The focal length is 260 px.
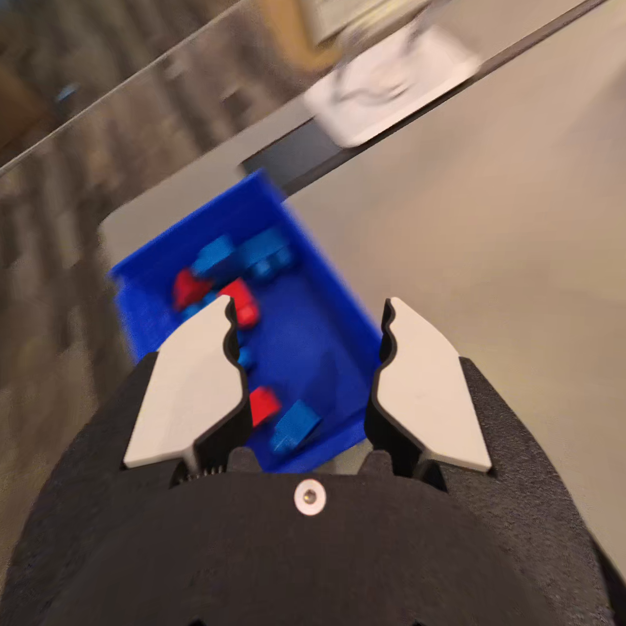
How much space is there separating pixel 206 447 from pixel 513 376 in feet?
1.042

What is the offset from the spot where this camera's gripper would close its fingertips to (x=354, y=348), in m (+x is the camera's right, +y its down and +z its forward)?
(0.051, 0.051, 0.172)

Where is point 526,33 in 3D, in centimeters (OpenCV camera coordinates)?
(32.0, -42.0, 39.4)

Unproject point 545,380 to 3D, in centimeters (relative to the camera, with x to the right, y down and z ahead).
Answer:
(23.6, 6.9, 26.7)

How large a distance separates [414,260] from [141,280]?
13.54 inches

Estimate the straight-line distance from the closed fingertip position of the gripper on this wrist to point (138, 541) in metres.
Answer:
0.114

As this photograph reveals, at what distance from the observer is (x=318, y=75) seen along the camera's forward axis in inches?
59.70

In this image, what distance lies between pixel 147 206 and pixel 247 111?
149.3cm

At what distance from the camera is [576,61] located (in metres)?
0.363

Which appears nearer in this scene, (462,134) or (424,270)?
(424,270)

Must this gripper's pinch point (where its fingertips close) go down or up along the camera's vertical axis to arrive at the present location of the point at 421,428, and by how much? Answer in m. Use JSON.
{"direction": "down", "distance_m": 0.037}

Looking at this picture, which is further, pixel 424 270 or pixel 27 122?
pixel 27 122

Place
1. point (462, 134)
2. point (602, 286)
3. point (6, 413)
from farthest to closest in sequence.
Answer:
point (6, 413), point (462, 134), point (602, 286)

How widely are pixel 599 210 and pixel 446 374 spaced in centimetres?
38.5

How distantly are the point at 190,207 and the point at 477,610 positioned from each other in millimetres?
516

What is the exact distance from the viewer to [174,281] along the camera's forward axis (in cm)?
35.7

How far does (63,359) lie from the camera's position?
4.447 ft

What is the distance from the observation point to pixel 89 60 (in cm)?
220.6

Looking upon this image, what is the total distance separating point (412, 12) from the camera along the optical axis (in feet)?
0.891

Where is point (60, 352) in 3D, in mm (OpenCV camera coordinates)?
(-1317, 207, 1371)

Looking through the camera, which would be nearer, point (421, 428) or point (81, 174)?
point (421, 428)

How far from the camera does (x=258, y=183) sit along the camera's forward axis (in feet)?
0.992

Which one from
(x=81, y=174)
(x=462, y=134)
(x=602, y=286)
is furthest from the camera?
(x=81, y=174)

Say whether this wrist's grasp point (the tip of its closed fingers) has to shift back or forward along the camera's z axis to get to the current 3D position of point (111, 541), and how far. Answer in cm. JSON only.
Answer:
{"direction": "back", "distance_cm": 10.1}

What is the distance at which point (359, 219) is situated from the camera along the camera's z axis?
36.7 centimetres

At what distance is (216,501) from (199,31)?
9.650ft

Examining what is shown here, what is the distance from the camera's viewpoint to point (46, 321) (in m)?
1.459
